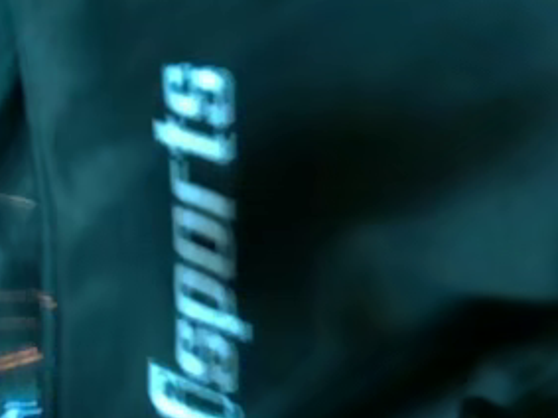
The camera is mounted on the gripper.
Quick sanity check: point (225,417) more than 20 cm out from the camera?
no
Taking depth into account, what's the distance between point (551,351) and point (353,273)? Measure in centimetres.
4.1 cm
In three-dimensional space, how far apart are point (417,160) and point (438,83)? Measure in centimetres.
1.2 cm
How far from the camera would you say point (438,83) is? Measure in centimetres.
10.4 cm
